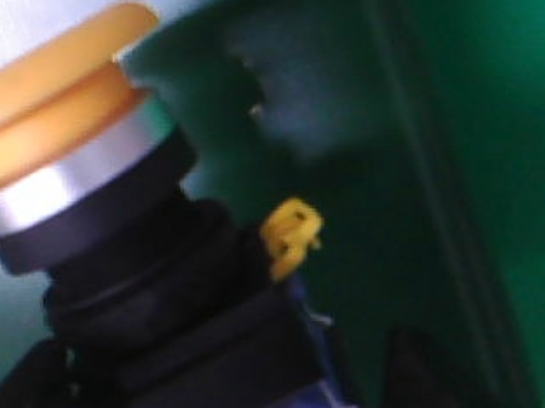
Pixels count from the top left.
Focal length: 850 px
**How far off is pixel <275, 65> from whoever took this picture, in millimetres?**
166 millimetres

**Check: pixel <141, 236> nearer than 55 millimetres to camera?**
no

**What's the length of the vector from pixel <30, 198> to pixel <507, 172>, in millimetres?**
164 millimetres

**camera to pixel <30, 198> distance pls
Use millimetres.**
93 millimetres

